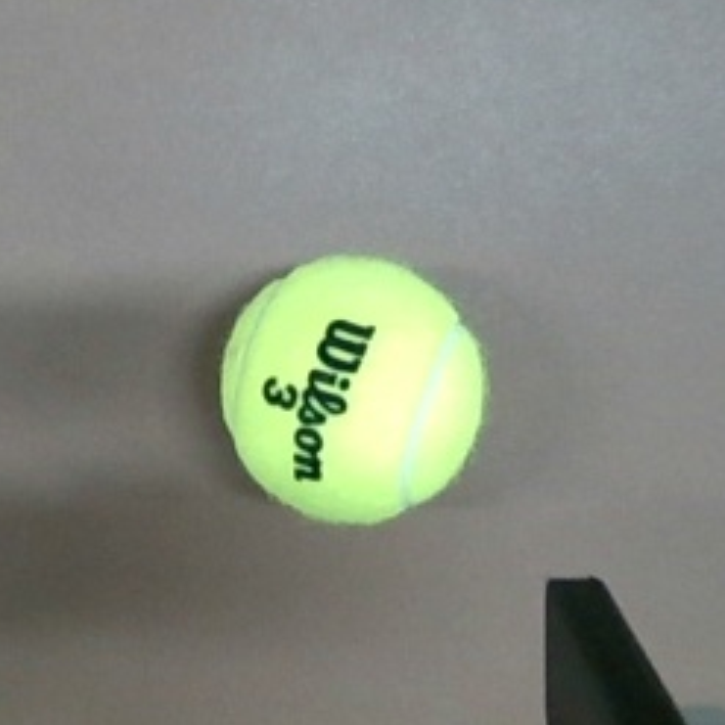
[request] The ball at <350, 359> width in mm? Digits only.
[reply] 65
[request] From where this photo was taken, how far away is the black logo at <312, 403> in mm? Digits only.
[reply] 271
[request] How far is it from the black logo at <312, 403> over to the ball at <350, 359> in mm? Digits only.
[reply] 14
